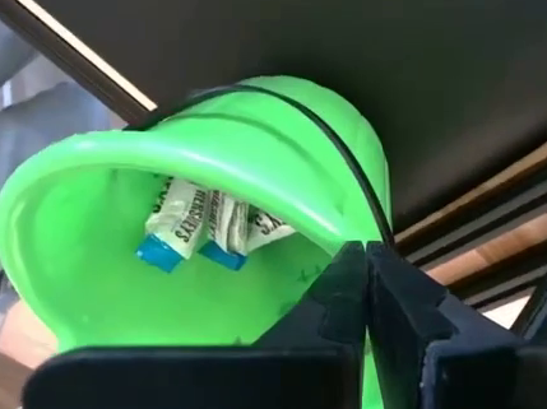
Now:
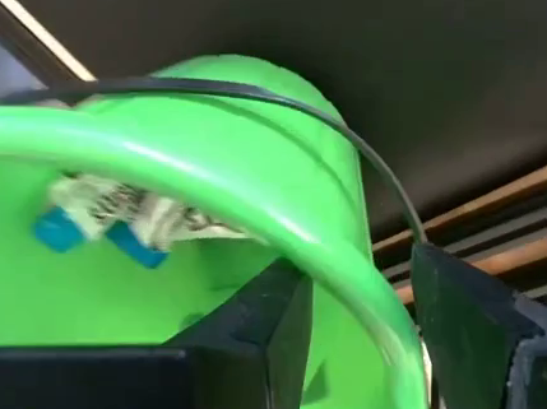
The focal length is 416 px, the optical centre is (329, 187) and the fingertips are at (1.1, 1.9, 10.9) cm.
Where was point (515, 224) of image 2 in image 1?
[536, 193]
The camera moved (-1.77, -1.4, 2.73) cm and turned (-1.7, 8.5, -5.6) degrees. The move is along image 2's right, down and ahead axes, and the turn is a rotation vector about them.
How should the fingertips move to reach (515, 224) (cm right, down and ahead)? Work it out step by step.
Same point in image 1: (536, 193)
Lens distortion: small
Without the rotation = (536, 193) rotated by (1.7, -8.5, 5.6) degrees = (463, 197)
Shift in x = 463 - 515 = -52 px
Pixels from centre = 463 - 329 = 134 px
Depth = (focal length * move right - pixels from centre * move ahead) / shift = (416 * (-1.77) - 134 * 2.73) / (-52) = (-736.32 - 365.82) / (-52) = -1102.14 / (-52) = 21.2 cm
Right of the camera = (x - centre x) * depth / focal length = (515 - 329) * 21.2 / 416 = 9.5 cm
Down from the camera = (y - centre y) * depth / focal length = (224 - 187) * 21.2 / 416 = 1.9 cm
Offset = (right, down, depth) - fingertips = (9.5, 1.9, 21.2) - (1.1, 1.9, 10.9) = (8.4, 0.0, 10.3) cm
Would the fingertips close on that exact spot? no
